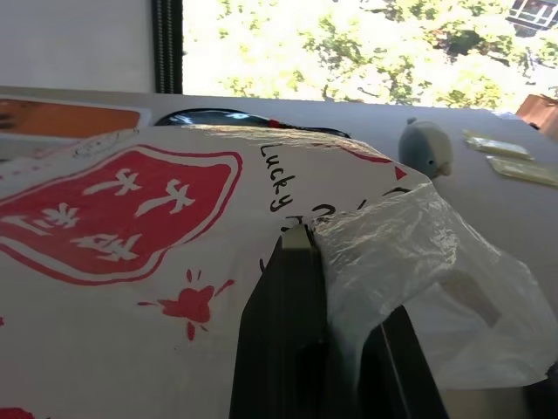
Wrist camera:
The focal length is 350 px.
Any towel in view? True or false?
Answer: false
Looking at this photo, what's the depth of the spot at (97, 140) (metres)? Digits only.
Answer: 0.20
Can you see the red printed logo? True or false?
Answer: true
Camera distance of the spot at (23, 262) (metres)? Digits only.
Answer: 0.15
